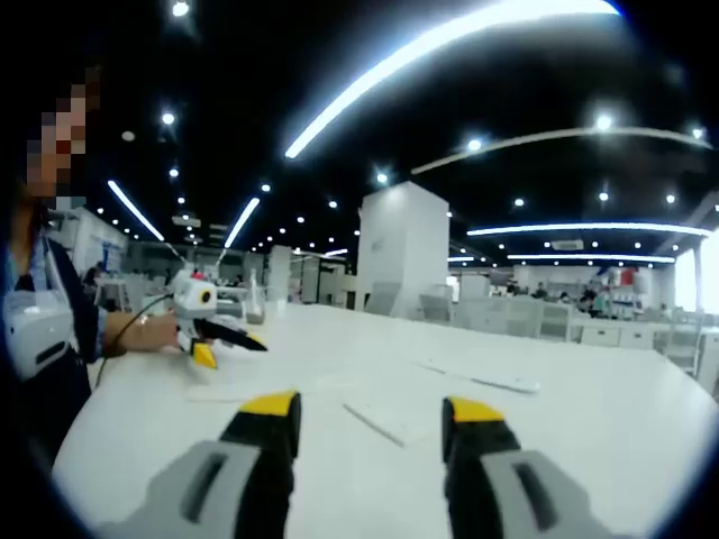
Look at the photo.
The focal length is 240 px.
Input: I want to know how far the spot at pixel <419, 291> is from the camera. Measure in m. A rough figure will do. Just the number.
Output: 3.1
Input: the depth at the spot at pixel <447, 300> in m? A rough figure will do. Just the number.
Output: 2.4
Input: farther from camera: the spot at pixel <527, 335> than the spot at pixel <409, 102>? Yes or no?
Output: no
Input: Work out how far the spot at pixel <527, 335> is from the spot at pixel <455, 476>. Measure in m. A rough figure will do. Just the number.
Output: 1.1
